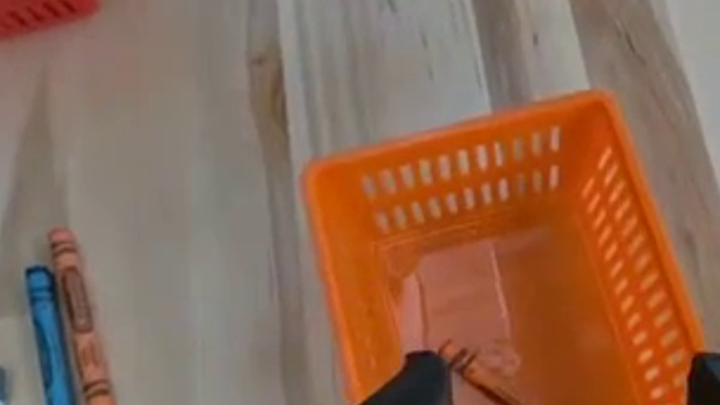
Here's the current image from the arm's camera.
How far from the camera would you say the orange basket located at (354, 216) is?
About 0.29 m
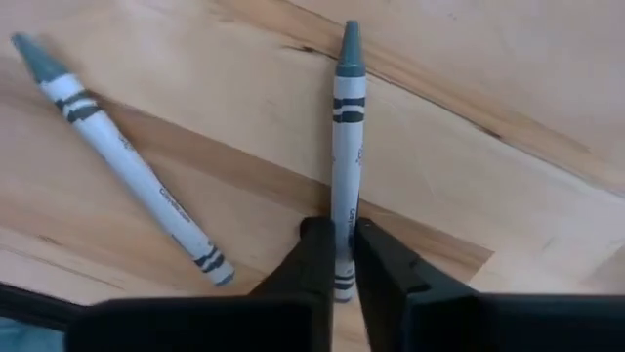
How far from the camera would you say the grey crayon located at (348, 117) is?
About 0.08 m
